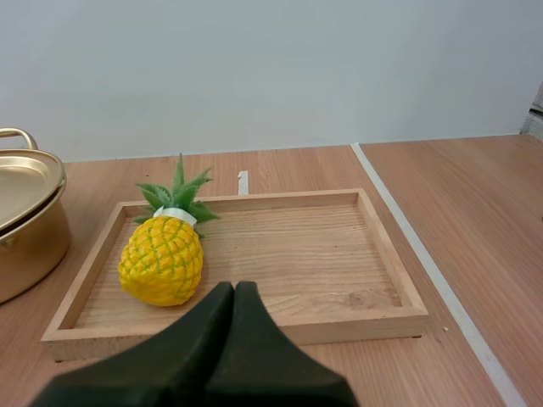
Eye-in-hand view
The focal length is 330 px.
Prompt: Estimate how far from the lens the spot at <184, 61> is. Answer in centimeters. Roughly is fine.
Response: It's 41 cm away.

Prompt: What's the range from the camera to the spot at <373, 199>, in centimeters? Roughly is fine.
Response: Approximately 37 cm.

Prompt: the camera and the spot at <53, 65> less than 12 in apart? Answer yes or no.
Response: No

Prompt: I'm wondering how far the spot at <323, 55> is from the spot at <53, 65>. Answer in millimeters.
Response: About 334 mm.

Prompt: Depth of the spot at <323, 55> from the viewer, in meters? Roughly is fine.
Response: Roughly 0.41 m from the viewpoint.

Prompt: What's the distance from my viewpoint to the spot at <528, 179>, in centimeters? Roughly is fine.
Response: About 40 cm from the camera.

